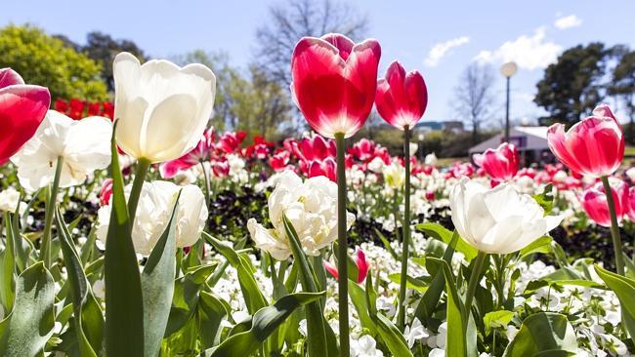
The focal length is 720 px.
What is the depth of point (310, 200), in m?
0.649
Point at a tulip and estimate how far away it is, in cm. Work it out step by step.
Location: (404, 117)
Endpoints: (399, 62), (404, 326)
Size in pixels = sqrt((404 - 399)^2 + (326 - 62)^2) = 264 px
Physical size ≈ 24.8 cm
Depth = focal length * physical size / size in pixels = 720 * 24.8 / 264 = 67.6 cm
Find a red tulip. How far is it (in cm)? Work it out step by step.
Location: (335, 82)
Endpoints: (333, 33), (334, 137)
Size in pixels = sqrt((334 - 333)^2 + (137 - 33)^2) = 104 px
Physical size ≈ 7.6 cm
Depth = focal length * physical size / size in pixels = 720 * 7.6 / 104 = 52.6 cm
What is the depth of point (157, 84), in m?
0.492
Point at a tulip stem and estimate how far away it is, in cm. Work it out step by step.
Location: (406, 234)
Endpoints: (402, 330), (406, 125)
Size in pixels = sqrt((406 - 402)^2 + (330 - 125)^2) = 205 px
Physical size ≈ 21.0 cm
Depth = focal length * physical size / size in pixels = 720 * 21.0 / 205 = 73.8 cm
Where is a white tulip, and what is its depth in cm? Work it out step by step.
Location: (497, 217)
Endpoints: (449, 204), (549, 230)
Size in pixels = sqrt((549 - 449)^2 + (230 - 204)^2) = 103 px
Physical size ≈ 8.1 cm
Depth = focal length * physical size / size in pixels = 720 * 8.1 / 103 = 56.6 cm
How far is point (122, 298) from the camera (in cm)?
45.7
